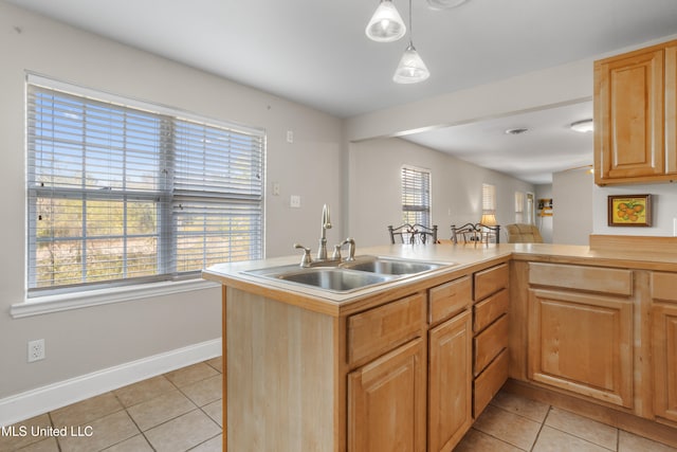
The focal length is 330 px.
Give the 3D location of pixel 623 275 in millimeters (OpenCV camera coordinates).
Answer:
(1458, 254, 1690)

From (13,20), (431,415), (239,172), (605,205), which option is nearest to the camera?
(431,415)

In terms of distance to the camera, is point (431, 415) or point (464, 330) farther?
point (464, 330)

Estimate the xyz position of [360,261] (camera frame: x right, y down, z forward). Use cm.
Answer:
(11, 19, 171)

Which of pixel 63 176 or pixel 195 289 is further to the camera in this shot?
pixel 195 289

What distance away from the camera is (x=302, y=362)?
3.31ft

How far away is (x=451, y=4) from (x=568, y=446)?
2.36 metres

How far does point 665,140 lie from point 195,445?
3056 mm

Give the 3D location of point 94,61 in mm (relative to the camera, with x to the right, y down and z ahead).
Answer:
(-1587, -1067, 2150)

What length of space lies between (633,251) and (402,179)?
3.16m

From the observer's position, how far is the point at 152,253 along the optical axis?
248 centimetres

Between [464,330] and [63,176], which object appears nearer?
[464,330]

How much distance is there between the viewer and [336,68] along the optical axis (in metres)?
2.65

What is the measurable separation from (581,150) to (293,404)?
6656 millimetres

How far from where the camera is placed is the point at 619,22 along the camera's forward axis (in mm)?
2018

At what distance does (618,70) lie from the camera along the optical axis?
6.72 ft

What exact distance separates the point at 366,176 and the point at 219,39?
2464mm

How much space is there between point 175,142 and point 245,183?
674mm

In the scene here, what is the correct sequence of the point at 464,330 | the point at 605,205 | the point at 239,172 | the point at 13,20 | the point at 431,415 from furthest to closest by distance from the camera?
the point at 239,172
the point at 605,205
the point at 13,20
the point at 464,330
the point at 431,415

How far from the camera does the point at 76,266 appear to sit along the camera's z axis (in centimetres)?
213

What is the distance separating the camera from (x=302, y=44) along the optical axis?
2.28 m

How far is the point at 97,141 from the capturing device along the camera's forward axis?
2182 mm

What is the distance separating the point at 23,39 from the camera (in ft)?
6.23
